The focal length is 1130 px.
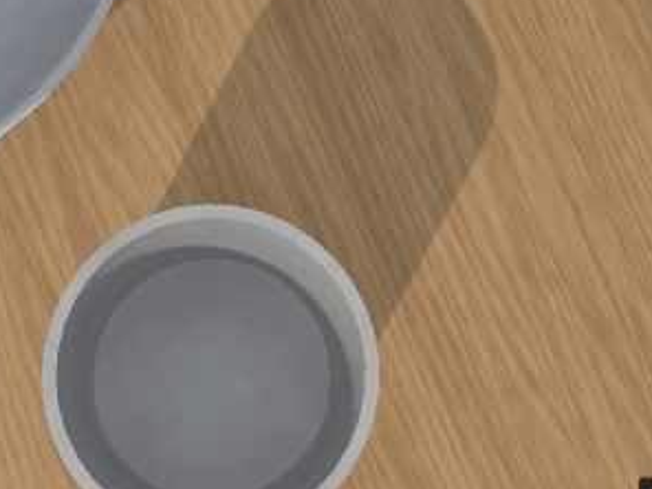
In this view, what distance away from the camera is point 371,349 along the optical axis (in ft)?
0.808

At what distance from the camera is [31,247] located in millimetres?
320

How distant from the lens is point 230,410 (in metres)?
0.316

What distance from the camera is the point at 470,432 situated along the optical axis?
1.068 ft

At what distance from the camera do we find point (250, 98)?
33.2 cm

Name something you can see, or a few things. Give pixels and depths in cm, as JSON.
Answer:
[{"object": "mug", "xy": [199, 388], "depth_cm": 31.6}]

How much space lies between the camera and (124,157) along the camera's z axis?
0.326m
